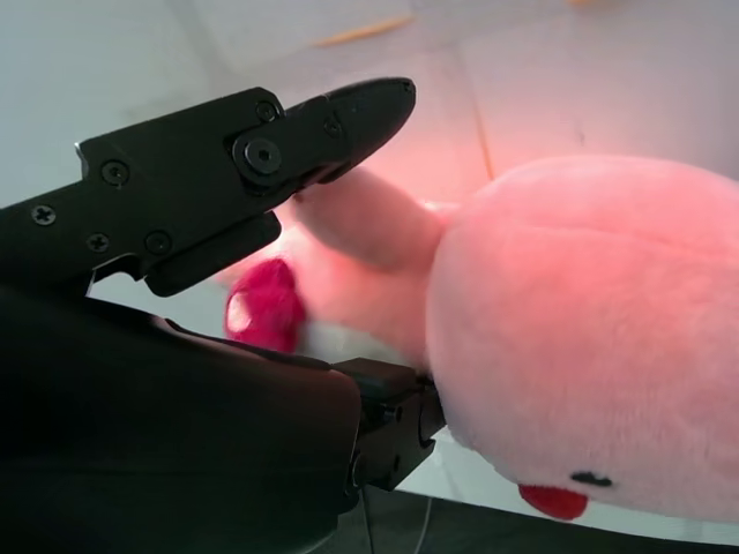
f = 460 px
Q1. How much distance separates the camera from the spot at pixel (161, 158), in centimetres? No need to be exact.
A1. Maybe 7 cm.

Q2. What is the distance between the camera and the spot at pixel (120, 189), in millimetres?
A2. I'd say 66 mm.

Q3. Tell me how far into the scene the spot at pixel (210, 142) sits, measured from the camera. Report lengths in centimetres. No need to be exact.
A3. It's 7 cm away.

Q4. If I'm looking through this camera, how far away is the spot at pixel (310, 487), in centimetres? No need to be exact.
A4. Somewhere near 8 cm.

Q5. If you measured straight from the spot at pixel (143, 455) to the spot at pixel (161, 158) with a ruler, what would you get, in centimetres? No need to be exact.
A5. Somewhere around 4 cm.

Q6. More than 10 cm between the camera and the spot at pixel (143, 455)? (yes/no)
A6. No

